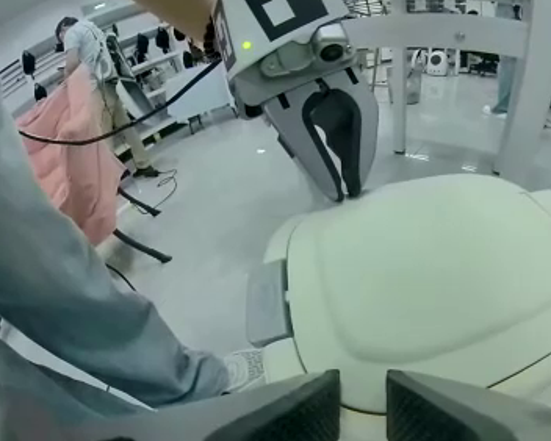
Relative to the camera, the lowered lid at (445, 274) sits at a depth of 11.2 cm.
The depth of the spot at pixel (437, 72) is 292.1 cm.
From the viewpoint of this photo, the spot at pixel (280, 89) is 19.1 cm away.
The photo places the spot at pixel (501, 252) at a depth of 10.1 cm.
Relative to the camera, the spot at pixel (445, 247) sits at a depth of 12.3 cm.
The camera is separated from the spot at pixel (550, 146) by 80.4 cm.
